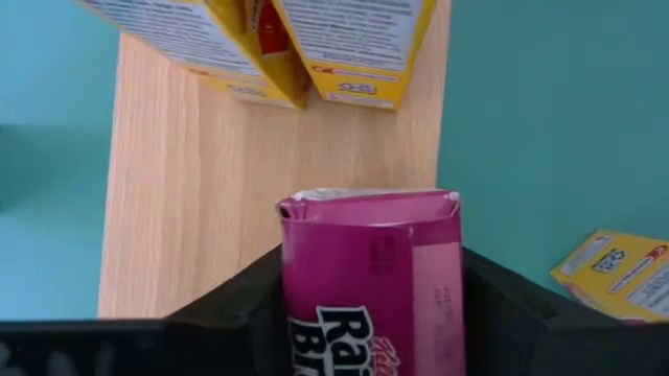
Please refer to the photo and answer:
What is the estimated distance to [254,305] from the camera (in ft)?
0.205

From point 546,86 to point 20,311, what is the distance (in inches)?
17.70

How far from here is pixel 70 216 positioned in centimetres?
26.9

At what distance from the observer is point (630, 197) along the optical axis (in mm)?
234

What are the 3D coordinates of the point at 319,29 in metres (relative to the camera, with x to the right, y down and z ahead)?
(-0.006, -0.050, 0.105)

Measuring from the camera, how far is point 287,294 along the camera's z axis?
0.239 feet

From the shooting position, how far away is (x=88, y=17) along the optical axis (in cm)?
26.7

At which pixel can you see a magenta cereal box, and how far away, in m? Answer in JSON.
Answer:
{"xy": [366, 282], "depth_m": 0.068}

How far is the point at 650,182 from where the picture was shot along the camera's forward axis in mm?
233

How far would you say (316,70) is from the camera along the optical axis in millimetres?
143

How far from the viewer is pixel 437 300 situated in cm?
6.9

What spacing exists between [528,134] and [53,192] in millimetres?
368

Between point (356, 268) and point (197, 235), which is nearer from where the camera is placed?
point (356, 268)

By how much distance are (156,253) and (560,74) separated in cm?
29.9

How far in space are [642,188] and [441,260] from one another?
0.830 feet

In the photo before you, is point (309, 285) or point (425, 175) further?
point (425, 175)

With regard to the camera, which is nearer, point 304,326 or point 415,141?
point 304,326

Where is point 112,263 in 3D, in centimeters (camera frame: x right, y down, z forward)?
(-14.2, 4.6, 21.1)
